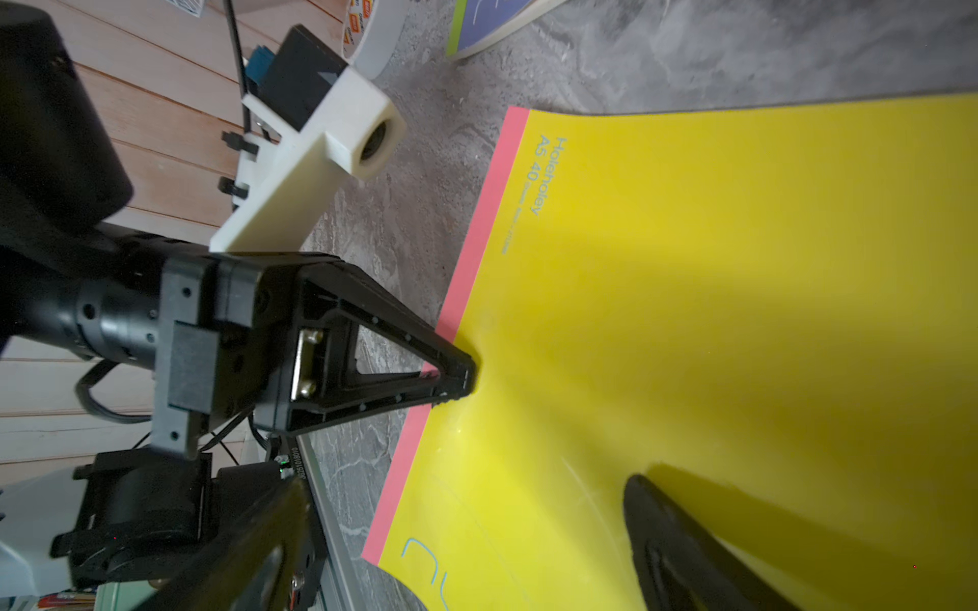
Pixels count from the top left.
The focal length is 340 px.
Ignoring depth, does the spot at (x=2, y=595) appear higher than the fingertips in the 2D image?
No.
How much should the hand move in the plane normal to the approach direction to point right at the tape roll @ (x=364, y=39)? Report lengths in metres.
Left by 0.08m, up by 0.14m.
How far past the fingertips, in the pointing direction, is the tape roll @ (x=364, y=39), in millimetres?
261mm.
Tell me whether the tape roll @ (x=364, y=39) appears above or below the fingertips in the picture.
Above.
